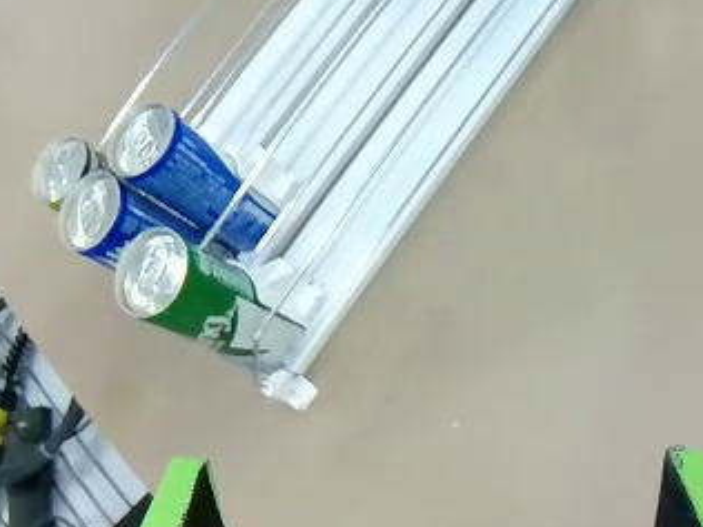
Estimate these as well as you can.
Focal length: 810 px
If you stretched a string from the spot at pixel [110, 408] straight to the spot at pixel [541, 172], how long would it be?
A) 5 inches B) 9 inches C) 15 inches

C)

How far are the spot at pixel [150, 156] and the spot at pixel [537, 419] from each other?
A) 11 inches B) 36 inches C) 20 inches D) 65 inches

A)

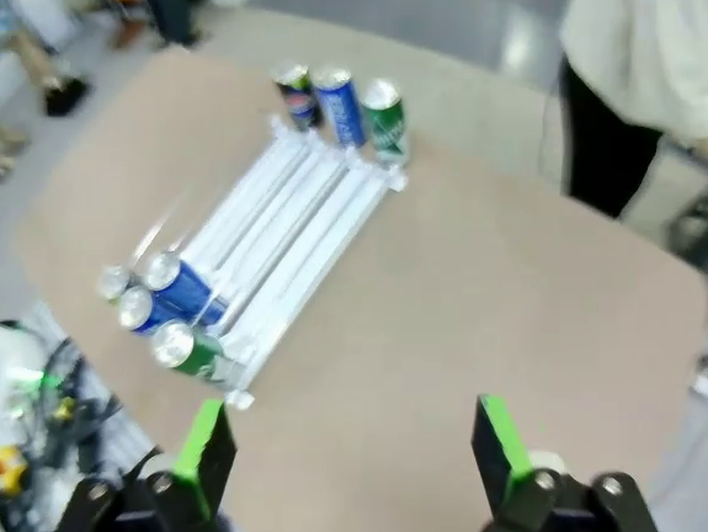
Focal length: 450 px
If you stretched a string from the spot at pixel [538, 227] straight to the spot at pixel [0, 328], how long would it be?
A) 40 inches B) 23 inches

A)

How far are the spot at pixel [539, 10] and the spot at pixel [546, 160] from each other?
A) 190 inches B) 41 inches C) 19 inches D) 88 inches

B)

